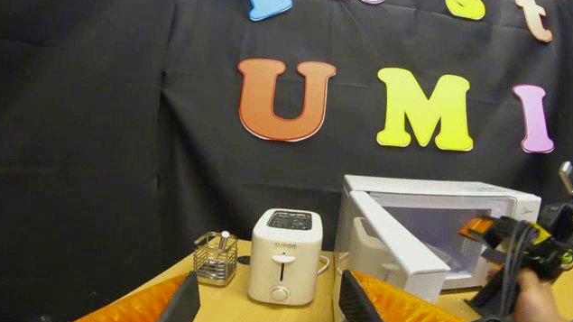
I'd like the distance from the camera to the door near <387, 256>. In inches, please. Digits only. 7.8
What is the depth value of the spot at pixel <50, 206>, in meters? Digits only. 0.497
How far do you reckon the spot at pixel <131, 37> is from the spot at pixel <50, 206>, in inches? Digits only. 21.8
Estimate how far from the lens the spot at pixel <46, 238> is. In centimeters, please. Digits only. 48.1
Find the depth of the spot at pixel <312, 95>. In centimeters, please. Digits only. 84.1
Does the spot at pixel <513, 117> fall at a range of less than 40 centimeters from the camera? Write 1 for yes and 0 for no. 0
